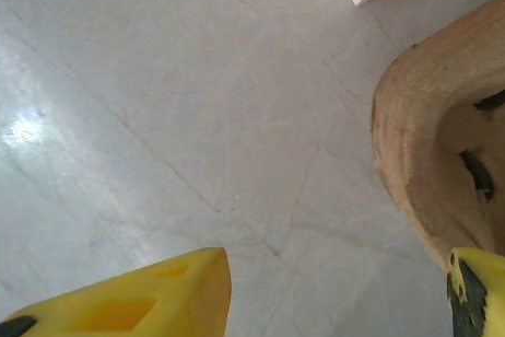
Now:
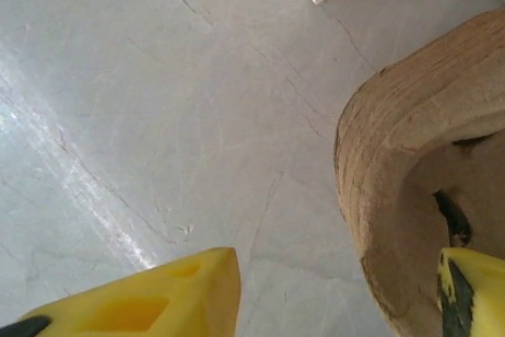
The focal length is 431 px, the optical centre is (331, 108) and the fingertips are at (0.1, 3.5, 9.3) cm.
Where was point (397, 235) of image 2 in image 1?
[434, 172]
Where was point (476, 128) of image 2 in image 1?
[499, 78]
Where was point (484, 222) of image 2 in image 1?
out of view
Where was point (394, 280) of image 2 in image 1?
[434, 213]
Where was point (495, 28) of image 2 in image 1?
out of view
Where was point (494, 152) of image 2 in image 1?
out of view
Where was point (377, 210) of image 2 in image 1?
[418, 144]
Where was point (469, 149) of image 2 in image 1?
[490, 112]
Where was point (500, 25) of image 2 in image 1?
out of view
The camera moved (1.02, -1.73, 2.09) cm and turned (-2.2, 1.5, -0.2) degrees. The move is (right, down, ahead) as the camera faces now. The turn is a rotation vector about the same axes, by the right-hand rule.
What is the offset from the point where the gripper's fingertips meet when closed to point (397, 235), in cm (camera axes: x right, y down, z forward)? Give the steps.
Same point in image 1: (434, 172)
Lens distortion: small
With the camera's turn undone = (434, 172) rotated by (2.2, -1.5, 0.2) degrees = (421, 155)
Shift in y = 155 − 235 = -80 px
Pixels from centre = 155 − 108 = 47 px
Depth = (focal length × move down − pixels from centre × move ahead) ÷ shift = (431 × (-1.73) − 47 × 2.09) ÷ (-80) = (-745.63 − 98.23) ÷ (-80) = -843.86 ÷ (-80) = 10.5 cm
Right of the camera = (x − centre x) × depth ÷ focal length = (397 − 331) × 10.5 ÷ 431 = 1.6 cm
Down from the camera = (y − centre y) × depth ÷ focal length = (235 − 108) × 10.5 ÷ 431 = 3.1 cm
Offset = (right, down, depth) − fingertips = (1.6, 3.1, 10.5) − (0.1, 3.5, 9.3) = (1.5, -0.4, 1.2) cm
If I closed now, would that point be between the fingertips? maybe
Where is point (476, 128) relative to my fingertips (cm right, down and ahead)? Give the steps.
Same point in image 1: (499, 78)
Lens distortion: small
With the camera's turn undone = (499, 78) rotated by (2.2, -1.5, 0.2) degrees = (487, 62)
Shift in y = 62 − 128 = -66 px
Pixels from centre = 62 − 108 = -46 px
Depth = (focal length × move down − pixels from centre × move ahead) ÷ shift = (431 × (-1.73) − (-46) × 2.09) ÷ (-66) = (-745.63 − (-96.14)) ÷ (-66) = -649.49 ÷ (-66) = 9.8 cm
Right of the camera = (x − centre x) × depth ÷ focal length = (476 − 331) × 9.8 ÷ 431 = 3.3 cm
Down from the camera = (y − centre y) × depth ÷ focal length = (128 − 108) × 9.8 ÷ 431 = 0.5 cm
Offset = (right, down, depth) − fingertips = (3.3, 0.5, 9.8) − (0.1, 3.5, 9.3) = (3.2, -3.0, 0.5) cm
If I closed now, would that point be between the fingertips? no
